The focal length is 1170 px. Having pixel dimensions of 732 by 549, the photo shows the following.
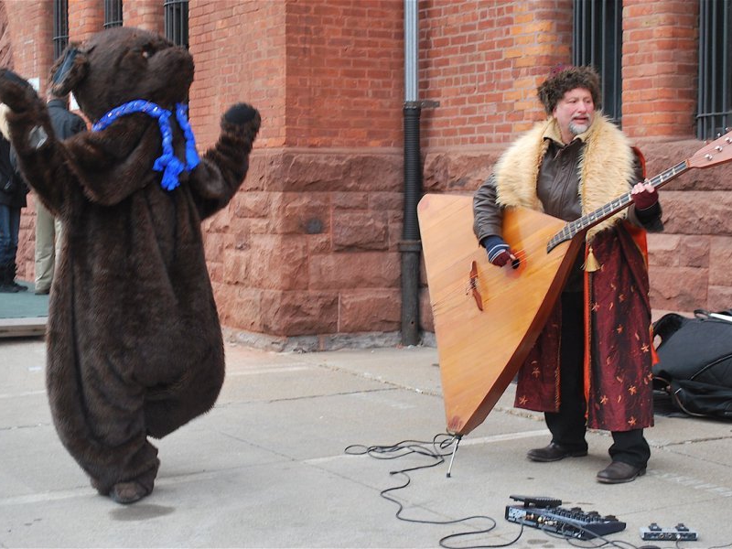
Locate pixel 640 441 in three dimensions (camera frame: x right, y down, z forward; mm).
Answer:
(1270, 774, 5434)

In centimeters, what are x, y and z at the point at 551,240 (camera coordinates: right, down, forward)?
(85, -16, 539)

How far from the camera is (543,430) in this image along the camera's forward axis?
21.6ft

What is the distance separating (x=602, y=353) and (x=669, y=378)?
159 centimetres

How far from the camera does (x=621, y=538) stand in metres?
4.53

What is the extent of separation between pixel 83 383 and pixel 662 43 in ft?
15.1

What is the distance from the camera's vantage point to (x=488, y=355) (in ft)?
18.1

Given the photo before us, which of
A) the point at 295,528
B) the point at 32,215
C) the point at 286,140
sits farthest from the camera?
the point at 32,215

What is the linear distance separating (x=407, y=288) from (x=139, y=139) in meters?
4.82

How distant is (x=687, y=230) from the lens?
296 inches

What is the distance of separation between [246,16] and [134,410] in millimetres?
5509

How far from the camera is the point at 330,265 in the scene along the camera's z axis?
954cm

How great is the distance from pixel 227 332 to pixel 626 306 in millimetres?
5344

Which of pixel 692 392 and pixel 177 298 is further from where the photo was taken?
pixel 692 392

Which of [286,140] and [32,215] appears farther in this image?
[32,215]

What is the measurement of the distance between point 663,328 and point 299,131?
3.58 meters

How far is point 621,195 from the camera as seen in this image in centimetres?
525

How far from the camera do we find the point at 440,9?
9.64 m

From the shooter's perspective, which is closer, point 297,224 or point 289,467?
point 289,467

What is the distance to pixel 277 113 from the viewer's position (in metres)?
9.43

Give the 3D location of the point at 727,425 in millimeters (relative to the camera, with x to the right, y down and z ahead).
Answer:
(2017, 839, 6534)

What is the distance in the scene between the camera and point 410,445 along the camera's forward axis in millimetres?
6191

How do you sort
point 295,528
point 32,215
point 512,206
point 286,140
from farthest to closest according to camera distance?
point 32,215 > point 286,140 > point 512,206 > point 295,528
